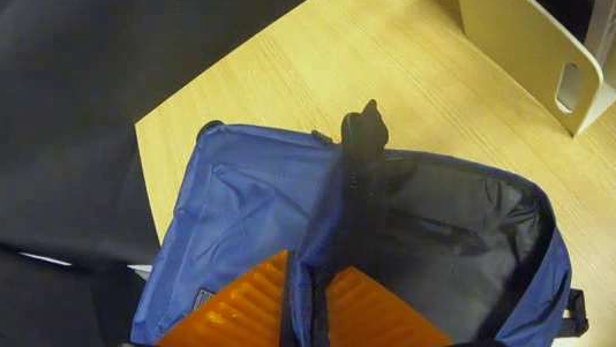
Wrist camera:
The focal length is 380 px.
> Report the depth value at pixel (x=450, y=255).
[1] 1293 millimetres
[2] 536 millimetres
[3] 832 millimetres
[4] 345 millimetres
4
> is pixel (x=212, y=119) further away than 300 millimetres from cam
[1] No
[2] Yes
2
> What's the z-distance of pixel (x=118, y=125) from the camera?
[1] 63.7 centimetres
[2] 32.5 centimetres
1
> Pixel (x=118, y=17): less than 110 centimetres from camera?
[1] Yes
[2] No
1
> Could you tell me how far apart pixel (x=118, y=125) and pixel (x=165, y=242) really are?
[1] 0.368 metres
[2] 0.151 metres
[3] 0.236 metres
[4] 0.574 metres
1
